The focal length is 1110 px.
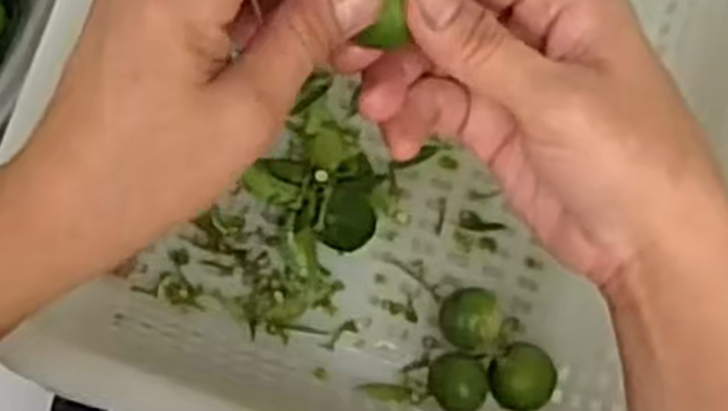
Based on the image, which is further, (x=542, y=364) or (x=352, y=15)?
(x=542, y=364)

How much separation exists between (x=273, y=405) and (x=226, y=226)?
9.9cm

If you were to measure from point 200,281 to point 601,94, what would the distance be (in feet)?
0.673

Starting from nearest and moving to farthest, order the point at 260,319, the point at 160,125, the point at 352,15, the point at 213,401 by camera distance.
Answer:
1. the point at 160,125
2. the point at 352,15
3. the point at 213,401
4. the point at 260,319

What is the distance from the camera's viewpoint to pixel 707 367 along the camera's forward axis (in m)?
0.346

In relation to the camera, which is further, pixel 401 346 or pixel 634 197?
pixel 401 346

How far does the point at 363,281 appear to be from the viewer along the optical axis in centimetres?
47.8

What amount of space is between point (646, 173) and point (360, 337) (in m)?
0.182

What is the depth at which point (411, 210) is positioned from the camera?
1.595ft

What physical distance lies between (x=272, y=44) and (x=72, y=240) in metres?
0.077

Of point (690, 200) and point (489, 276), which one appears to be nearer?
point (690, 200)

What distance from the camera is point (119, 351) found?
385 millimetres

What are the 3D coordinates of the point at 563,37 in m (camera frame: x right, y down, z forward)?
(0.060, -0.051, 0.342)

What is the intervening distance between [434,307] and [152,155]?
8.52 inches

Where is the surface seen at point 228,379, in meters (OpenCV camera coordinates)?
(-0.050, 0.064, 0.407)

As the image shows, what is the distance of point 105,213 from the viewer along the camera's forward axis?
11.61 inches

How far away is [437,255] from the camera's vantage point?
48.6 cm

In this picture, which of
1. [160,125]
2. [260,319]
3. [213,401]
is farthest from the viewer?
[260,319]

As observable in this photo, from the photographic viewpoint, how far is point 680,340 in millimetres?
349

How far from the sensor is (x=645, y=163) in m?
0.327

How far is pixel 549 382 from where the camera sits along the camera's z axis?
1.523ft

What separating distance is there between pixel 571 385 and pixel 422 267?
78 millimetres

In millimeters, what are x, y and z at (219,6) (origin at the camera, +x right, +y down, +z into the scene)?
(-38, -52, 290)
